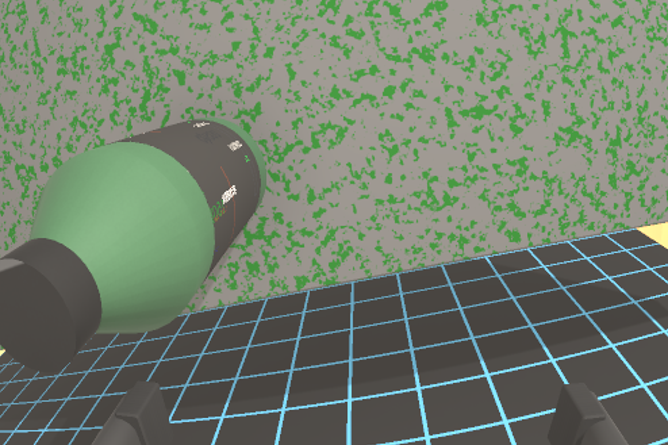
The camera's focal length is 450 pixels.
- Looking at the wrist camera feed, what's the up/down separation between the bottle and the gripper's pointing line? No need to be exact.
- 4cm up
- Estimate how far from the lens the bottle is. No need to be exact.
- 10cm
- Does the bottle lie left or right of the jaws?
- left
